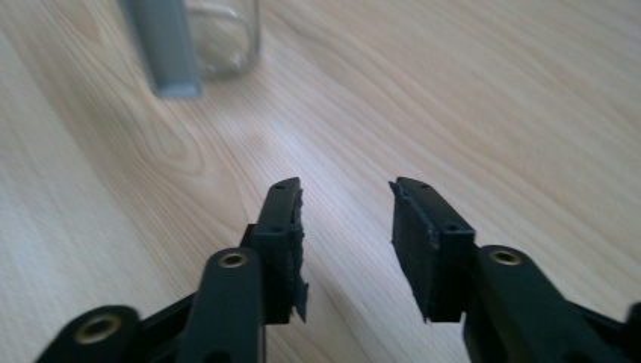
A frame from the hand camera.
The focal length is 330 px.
> Depth of the jar at <218, 35> from the viewer? Use a full sentence.
The depth at the jar at <218, 35> is 21.2 centimeters.
> What's the front-to-back distance from the spot at pixel <284, 198> to the spot at pixel <368, 105>, relative to the camera? Use a full sentence.
Compared with the spot at pixel <284, 198>, the spot at pixel <368, 105> is farther from the lens by 10.8 centimeters.
> Depth check: which is nearer the camera, the spot at pixel <499, 251> or the spot at pixel <157, 239>? Use a full sentence.
For the spot at pixel <499, 251> versus the spot at pixel <157, 239>, closer to the camera is the spot at pixel <499, 251>.
> How much distance lies between the spot at pixel <368, 105> and the spot at pixel <463, 294>, point to point? Use a full sentence.
As the crow flies, the spot at pixel <368, 105> to the spot at pixel <463, 294> is 14.2 centimeters.
> What depth would a depth sensor at the camera report for the spot at pixel <46, 247>? Use a full sentence.
The distance from the camera to the spot at pixel <46, 247> is 13.3 centimeters.
> Using depth, how far is the jar at <218, 35> from the spot at pixel <284, 198>? Use a full sentence.
The vector from the jar at <218, 35> to the spot at pixel <284, 198> has a length of 16.8 centimeters.
> Distance, the spot at pixel <460, 263> to the spot at pixel <499, 251>? Reply in plain English.
Straight-line distance, the spot at pixel <460, 263> to the spot at pixel <499, 251>: 0.8 centimeters.
> is the spot at pixel <463, 294> closer than 10 centimeters to the camera
Yep.
